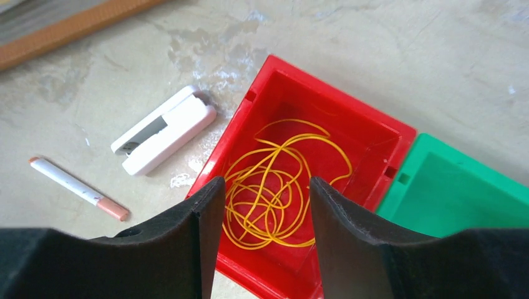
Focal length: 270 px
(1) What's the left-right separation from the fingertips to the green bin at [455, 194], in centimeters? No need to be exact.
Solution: 16 cm to the right
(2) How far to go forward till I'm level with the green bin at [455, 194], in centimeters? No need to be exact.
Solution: 4 cm
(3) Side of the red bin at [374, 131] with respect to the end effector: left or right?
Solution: right
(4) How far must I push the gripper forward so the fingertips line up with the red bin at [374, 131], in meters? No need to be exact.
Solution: 0.06 m
